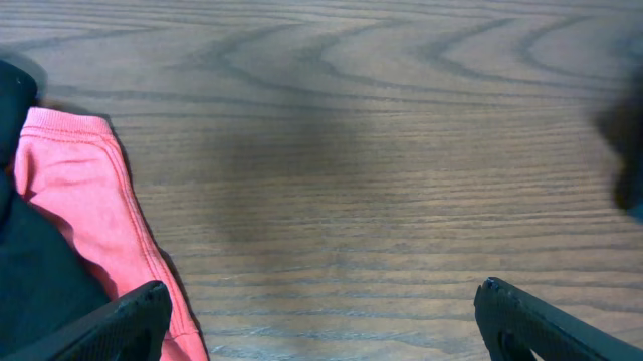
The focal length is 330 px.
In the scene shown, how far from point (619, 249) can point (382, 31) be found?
0.895ft

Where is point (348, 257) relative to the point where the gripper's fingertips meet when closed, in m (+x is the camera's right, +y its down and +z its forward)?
(0.019, 0.023, 0.148)

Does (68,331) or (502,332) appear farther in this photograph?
(502,332)

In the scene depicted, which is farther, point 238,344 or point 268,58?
point 268,58

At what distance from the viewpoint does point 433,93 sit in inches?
11.43

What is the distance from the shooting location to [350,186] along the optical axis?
0.259m

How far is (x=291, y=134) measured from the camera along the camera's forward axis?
268 millimetres

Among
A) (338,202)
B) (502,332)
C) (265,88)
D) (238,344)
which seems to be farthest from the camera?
(265,88)

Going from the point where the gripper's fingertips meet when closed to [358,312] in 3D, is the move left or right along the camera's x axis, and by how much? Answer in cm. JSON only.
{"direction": "right", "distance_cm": 2.5}

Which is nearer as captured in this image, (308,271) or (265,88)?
(308,271)

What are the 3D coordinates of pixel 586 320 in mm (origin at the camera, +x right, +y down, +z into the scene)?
(197, 105, 243)

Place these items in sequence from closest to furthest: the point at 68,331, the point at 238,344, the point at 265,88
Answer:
the point at 68,331, the point at 238,344, the point at 265,88

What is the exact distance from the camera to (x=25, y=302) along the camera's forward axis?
0.656 ft

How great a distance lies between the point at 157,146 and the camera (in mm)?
256

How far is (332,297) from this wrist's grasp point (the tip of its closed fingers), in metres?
0.147

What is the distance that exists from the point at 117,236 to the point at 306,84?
0.186 metres

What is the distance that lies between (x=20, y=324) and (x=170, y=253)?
9.0 centimetres

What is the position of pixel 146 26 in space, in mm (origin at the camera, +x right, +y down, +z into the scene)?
(-159, -138, 288)

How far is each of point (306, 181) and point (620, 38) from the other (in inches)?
13.82

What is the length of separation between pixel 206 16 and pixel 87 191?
0.181m

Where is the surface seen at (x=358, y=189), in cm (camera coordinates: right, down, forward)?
(2.7, 0.6, 25.9)

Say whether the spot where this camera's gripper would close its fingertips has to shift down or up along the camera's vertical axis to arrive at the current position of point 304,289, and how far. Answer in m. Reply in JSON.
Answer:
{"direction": "down", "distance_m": 0.044}

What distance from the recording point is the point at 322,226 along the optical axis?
0.248 metres

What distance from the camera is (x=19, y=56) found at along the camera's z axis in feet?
0.884

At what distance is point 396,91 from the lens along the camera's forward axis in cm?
28.8

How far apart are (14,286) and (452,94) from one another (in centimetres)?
35.1

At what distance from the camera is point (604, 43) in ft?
1.060
